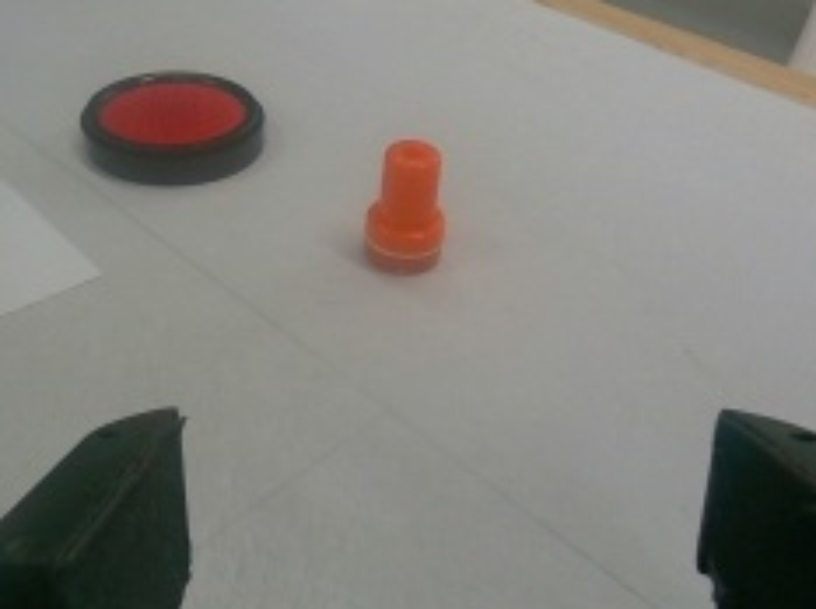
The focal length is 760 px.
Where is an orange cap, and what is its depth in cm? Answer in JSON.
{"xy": [408, 218], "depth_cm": 24.0}
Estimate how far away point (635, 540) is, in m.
0.186
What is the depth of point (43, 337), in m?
0.221
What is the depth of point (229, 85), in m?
0.310
